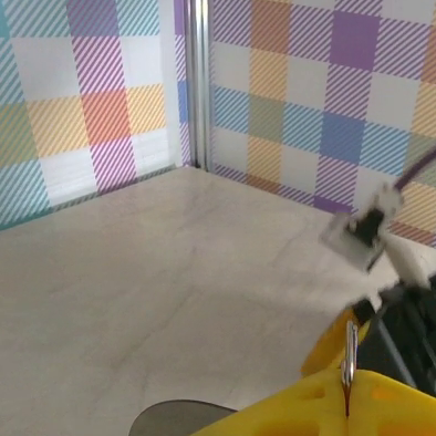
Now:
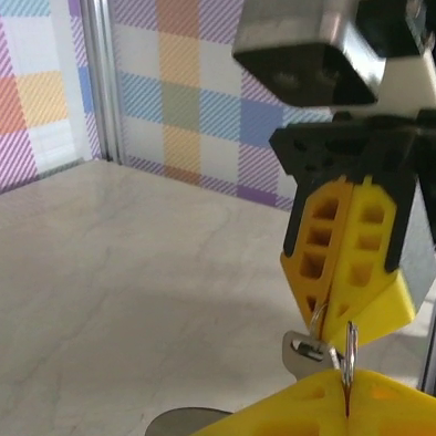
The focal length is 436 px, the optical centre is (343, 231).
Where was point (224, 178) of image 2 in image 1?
[302, 188]
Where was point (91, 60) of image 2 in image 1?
[189, 74]
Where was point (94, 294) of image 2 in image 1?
[181, 291]
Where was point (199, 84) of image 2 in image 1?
[285, 98]
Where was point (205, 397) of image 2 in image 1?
hidden
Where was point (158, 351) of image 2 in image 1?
[237, 350]
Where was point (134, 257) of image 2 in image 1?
[217, 258]
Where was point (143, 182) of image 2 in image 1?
[227, 188]
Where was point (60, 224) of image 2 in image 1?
[153, 223]
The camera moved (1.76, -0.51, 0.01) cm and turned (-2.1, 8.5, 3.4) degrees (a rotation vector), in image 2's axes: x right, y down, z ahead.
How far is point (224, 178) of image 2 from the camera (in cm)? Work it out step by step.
Same point in image 1: (302, 188)
Lens distortion: small
Without the rotation = (302, 188) rotated by (2.1, -8.5, -3.4) degrees = (232, 175)
Disparity in x = 232 − 224 = 8 px, too small to triangulate
Estimated depth ≈ 89.8 cm
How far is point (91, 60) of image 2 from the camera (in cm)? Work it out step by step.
Same point in image 1: (189, 74)
Lens distortion: small
Without the rotation = (189, 74) rotated by (2.1, -8.5, -3.4) degrees = (98, 56)
Disparity in x = 98 − 91 = 7 px, too small to triangulate
Estimated depth ≈ 82.8 cm
